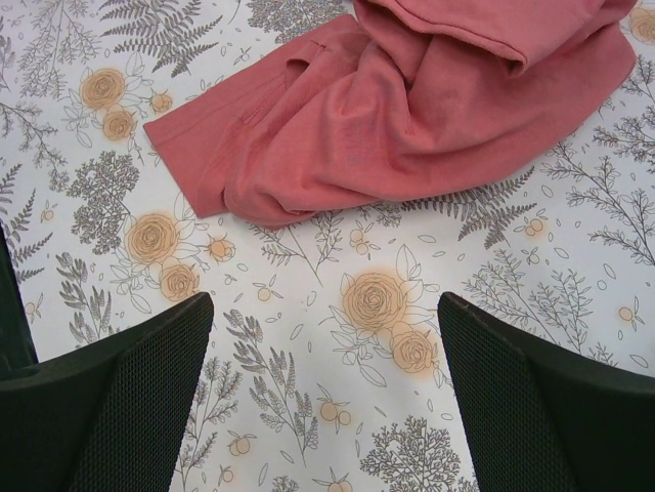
<question>How far off is the point at (76, 269) from whoever took this picture? [millimeters] Use a full sentence.</question>
<answer>The point at (76, 269) lies at roughly 301 millimeters from the camera.</answer>
<question>How far off is the point at (467, 129) from whoever took this picture? [millimeters] Use a full sentence.</question>
<answer>The point at (467, 129) lies at roughly 236 millimeters from the camera.</answer>
<question>How far off is the point at (326, 186) from whoever took this picture? [millimeters] Use a full sentence.</question>
<answer>The point at (326, 186) lies at roughly 256 millimeters from the camera.</answer>
